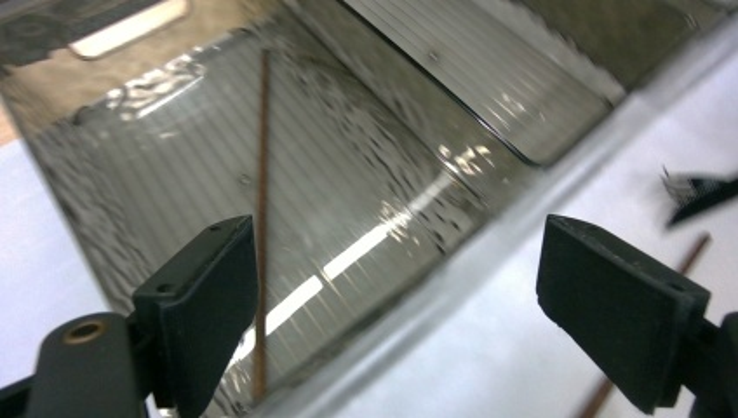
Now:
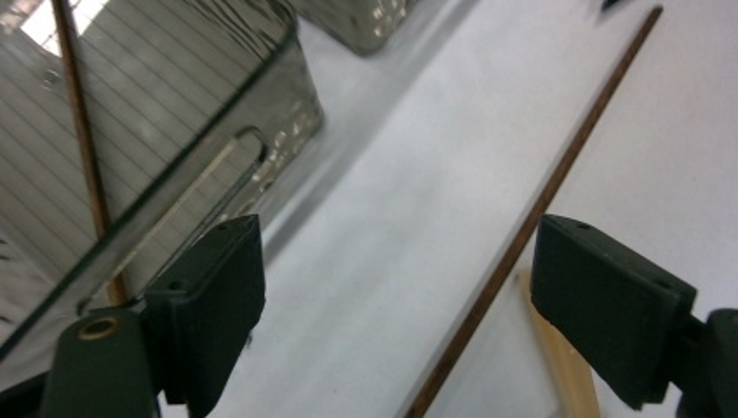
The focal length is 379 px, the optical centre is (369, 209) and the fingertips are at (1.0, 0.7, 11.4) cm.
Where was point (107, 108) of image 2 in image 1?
[280, 213]
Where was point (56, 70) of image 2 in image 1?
[249, 176]
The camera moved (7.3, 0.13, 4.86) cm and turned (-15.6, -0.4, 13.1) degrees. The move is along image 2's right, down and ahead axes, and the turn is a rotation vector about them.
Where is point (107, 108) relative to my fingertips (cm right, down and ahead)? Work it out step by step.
In image 1: (280, 213)
Lens distortion: small
Without the rotation = (280, 213) rotated by (15.6, 0.4, -13.1) degrees = (272, 129)
Parallax in x = 272 − 107 = 165 px
Pixels from centre = 272 − 369 = -97 px
Depth = (focal length × move right − pixels from centre × move ahead) ÷ parallax = (379 × 7.3 − (-97) × 4.86) ÷ 165 = (2766.7 − (-471.42)) ÷ 165 = 3238.12 ÷ 165 = 19.6 cm
Right of the camera ≈ -13.7 cm
Down from the camera ≈ -5.3 cm
Offset = (right, down, depth) − fingertips = (-13.7, -5.3, 19.6) − (1.0, 0.7, 11.4) = (-14.7, -6.0, 8.2) cm
Between the fingers? no
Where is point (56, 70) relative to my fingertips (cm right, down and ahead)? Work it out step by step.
In image 1: (249, 176)
Lens distortion: small
Without the rotation = (249, 176) rotated by (15.6, 0.4, -13.1) degrees = (229, 98)
Parallax in x = 229 − 56 = 173 px
Pixels from centre = 229 − 369 = -140 px
Depth = (focal length × move right − pixels from centre × move ahead) ÷ parallax = (379 × 7.3 − (-140) × 4.86) ÷ 173 = (2766.7 − (-680.4)) ÷ 173 = 3447.1 ÷ 173 = 19.9 cm
Right of the camera ≈ -16.6 cm
Down from the camera ≈ -7.4 cm
Offset = (right, down, depth) − fingertips = (-16.6, -7.4, 19.9) − (1.0, 0.7, 11.4) = (-17.6, -8.1, 8.5) cm
Between the fingers? no
